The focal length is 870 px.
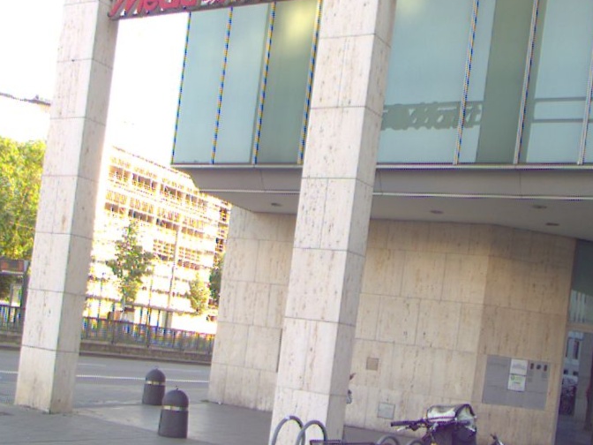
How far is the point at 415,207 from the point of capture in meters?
16.2

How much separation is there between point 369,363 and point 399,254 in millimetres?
2196

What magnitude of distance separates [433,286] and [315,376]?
648 cm

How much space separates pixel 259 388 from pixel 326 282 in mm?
7764

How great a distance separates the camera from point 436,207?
51.8 ft

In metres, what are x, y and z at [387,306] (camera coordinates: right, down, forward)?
(1.86, 1.64, 17.66)

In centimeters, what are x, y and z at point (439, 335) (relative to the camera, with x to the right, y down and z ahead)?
(281, 213, 1705)

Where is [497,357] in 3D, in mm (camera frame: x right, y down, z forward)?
(3890, 2482, 16680)

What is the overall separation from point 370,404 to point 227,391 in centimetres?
343

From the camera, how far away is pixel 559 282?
17016 millimetres

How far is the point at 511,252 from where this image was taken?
16954mm

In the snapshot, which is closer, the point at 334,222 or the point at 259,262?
the point at 334,222

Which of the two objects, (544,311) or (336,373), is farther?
(544,311)

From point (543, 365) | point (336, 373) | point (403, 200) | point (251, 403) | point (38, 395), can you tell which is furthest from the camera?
point (251, 403)

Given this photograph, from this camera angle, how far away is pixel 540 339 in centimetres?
1685

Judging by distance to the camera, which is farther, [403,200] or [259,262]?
[259,262]

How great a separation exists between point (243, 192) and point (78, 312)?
14.4ft

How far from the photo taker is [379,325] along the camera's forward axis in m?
17.7

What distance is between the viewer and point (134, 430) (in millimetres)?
13110

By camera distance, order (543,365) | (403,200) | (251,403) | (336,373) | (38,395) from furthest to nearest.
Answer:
(251,403) → (543,365) → (403,200) → (38,395) → (336,373)

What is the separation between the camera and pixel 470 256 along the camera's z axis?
1702cm

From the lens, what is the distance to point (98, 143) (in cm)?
1459

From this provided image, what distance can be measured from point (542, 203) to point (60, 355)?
8.14m
